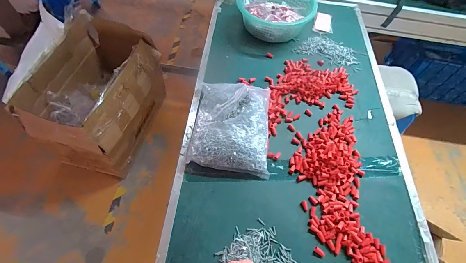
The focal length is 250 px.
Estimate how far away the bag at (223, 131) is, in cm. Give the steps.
Opposite edges: (227, 83), (227, 170)
Physical span ≈ 23.2 cm
Span in pixels = 170 − 83 = 87 px
Distance from the camera = focal length × physical span ÷ span in pixels = 250 × 23.2 ÷ 87 = 66.7 cm
